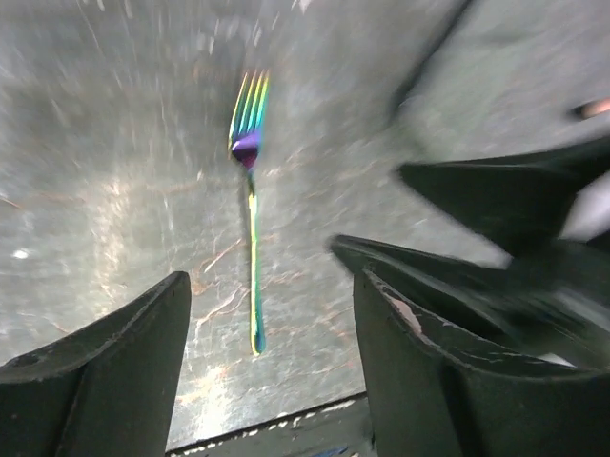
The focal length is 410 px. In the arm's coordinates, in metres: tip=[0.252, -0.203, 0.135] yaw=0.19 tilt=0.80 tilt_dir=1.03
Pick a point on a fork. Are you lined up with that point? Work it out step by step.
Fork: at (247, 116)
Where the gripper would land if lowered vertically: (153, 209)
Error right in the picture ≈ 0.063 m
Error up in the picture ≈ 0.052 m
Picture right, in the arm's axes = (cos(yaw), sin(yaw)) = (cos(0.19), sin(0.19)) = (0.982, 0.189)
Picture up, in the arm's axes = (-sin(yaw), cos(yaw)) = (-0.189, 0.982)
Move = error right × picture right + error up × picture up = 0.063 × (0.982, 0.189) + 0.052 × (-0.189, 0.982) = (0.052, 0.063) m
Target = tip + move = (0.252, -0.203) + (0.052, 0.063) = (0.304, -0.140) m
Distance to move = √(0.052² + 0.063²) = 0.082 m
Lined up (within 0.02 m)? 0.082 ≥ 0.02, so no
